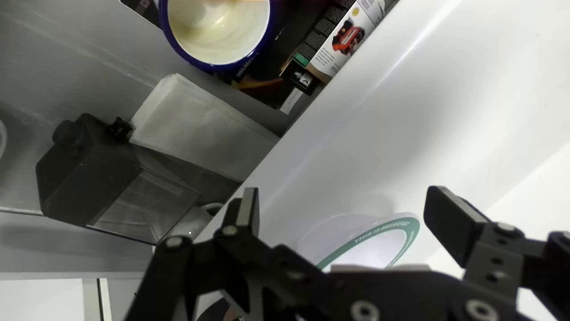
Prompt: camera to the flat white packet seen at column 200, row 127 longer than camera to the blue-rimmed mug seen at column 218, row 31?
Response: yes

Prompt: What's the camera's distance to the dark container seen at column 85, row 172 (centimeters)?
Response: 28.0 cm

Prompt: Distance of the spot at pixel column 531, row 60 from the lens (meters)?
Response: 0.279 m

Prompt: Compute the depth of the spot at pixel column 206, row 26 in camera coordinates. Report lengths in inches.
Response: 12.2 in

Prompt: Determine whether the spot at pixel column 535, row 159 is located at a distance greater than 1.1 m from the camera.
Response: no

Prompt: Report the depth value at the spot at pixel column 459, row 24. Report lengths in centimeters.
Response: 19.8 cm

